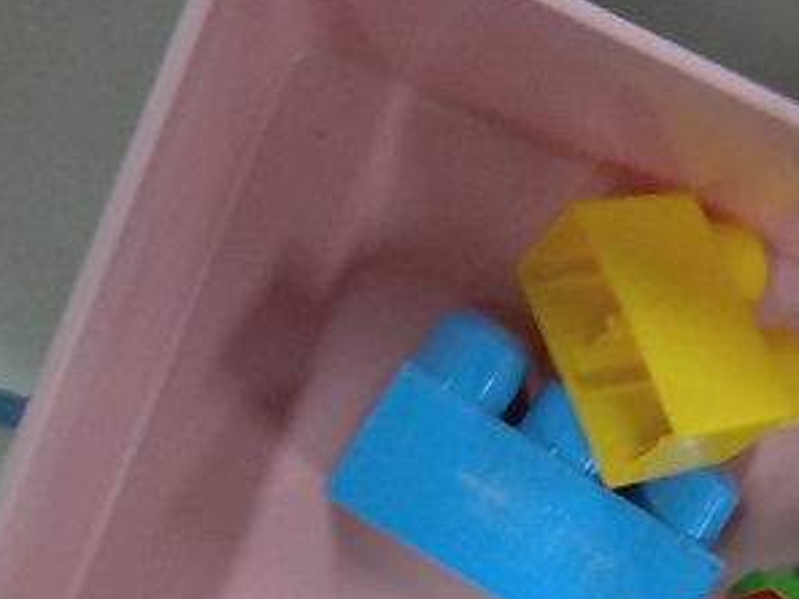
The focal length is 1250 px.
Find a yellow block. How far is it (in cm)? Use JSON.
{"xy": [641, 287], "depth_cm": 28.7}
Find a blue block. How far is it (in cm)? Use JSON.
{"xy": [500, 503], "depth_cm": 30.3}
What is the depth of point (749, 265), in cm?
31.6
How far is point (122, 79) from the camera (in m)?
0.31
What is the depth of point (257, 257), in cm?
32.0
